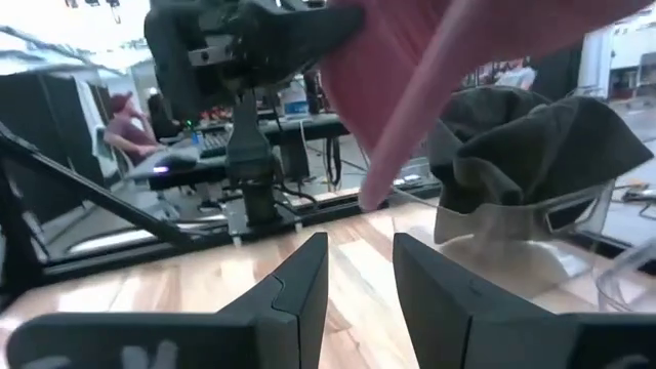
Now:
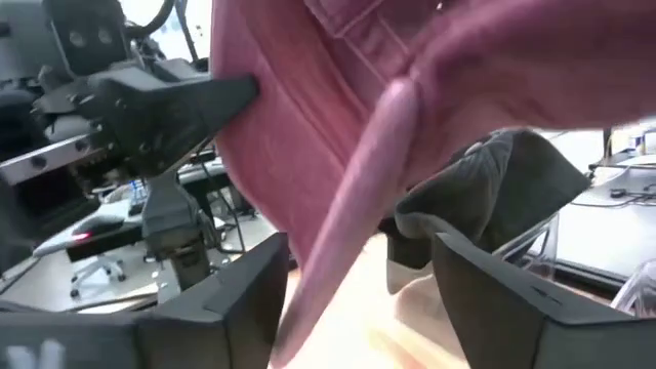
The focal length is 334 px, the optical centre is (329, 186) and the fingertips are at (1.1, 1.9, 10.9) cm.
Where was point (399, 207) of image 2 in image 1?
[457, 152]
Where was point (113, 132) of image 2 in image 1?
[248, 45]
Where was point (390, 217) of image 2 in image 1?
[447, 163]
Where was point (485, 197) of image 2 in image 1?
[542, 154]
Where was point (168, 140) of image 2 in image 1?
[285, 57]
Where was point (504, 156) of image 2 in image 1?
[568, 119]
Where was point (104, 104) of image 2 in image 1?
[246, 21]
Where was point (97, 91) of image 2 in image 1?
[244, 10]
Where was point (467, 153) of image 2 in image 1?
[532, 112]
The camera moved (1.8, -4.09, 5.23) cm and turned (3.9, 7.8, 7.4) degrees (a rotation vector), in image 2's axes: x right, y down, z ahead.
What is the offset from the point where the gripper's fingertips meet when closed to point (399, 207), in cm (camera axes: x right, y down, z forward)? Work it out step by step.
Same point in image 1: (457, 152)
Lens distortion: small
With the camera's turn undone = (457, 152) rotated by (-3.9, -7.8, -7.4) degrees = (403, 163)
Parallax in y = 163 - 207 = -44 px
Pixels from centre = 163 - 186 = -23 px
Depth = (focal length * move down - pixels from centre * move ahead) / parallax = (334 * (-4.09) - (-23) * 5.23) / (-44) = (-1366.06 - (-120.29)) / (-44) = -1245.77 / (-44) = 28.3 cm
Right of the camera = (x - centre x) * depth / focal length = (399 - 329) * 28.3 / 334 = 5.9 cm
Down from the camera = (y - centre y) * depth / focal length = (207 - 186) * 28.3 / 334 = 1.8 cm
From the fingertips = (right, down, depth) - fingertips = (5.9, 1.8, 28.3) - (1.1, 1.9, 10.9) = (4.8, -0.1, 17.4) cm
If I closed now, would that point be between the fingertips? no
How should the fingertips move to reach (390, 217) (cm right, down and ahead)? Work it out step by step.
Same point in image 1: (447, 163)
Lens distortion: small
With the camera's turn undone = (447, 163) rotated by (-3.9, -7.8, -7.4) degrees = (395, 175)
Parallax in y = 175 - 217 = -42 px
Pixels from centre = 175 - 186 = -11 px
Depth = (focal length * move down - pixels from centre * move ahead) / parallax = (334 * (-4.09) - (-11) * 5.23) / (-42) = (-1366.06 - (-57.53)) / (-42) = -1308.53 / (-42) = 31.2 cm
Right of the camera = (x - centre x) * depth / focal length = (390 - 329) * 31.2 / 334 = 5.7 cm
Down from the camera = (y - centre y) * depth / focal length = (217 - 186) * 31.2 / 334 = 2.9 cm
From the fingertips = (right, down, depth) - fingertips = (5.7, 2.9, 31.2) - (1.1, 1.9, 10.9) = (4.6, 1.0, 20.3) cm
If I closed now, would that point be between the fingertips? no
